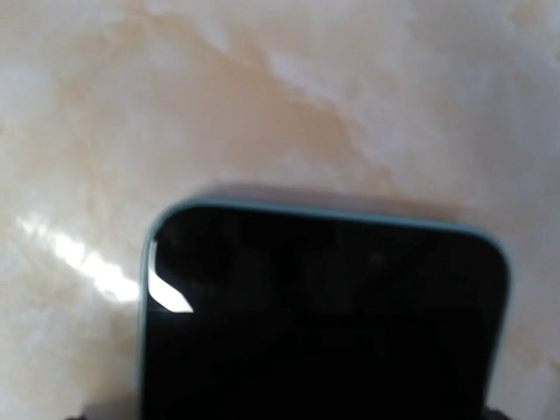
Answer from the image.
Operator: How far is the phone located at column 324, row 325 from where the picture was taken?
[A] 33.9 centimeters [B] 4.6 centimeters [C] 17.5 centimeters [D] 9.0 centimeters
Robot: [D] 9.0 centimeters
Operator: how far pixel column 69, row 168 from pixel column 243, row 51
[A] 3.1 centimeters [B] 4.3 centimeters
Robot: [B] 4.3 centimeters
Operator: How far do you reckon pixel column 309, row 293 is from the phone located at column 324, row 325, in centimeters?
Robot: 0.7 centimeters.
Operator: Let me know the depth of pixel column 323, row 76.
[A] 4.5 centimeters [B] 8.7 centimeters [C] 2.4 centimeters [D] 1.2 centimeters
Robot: [B] 8.7 centimeters
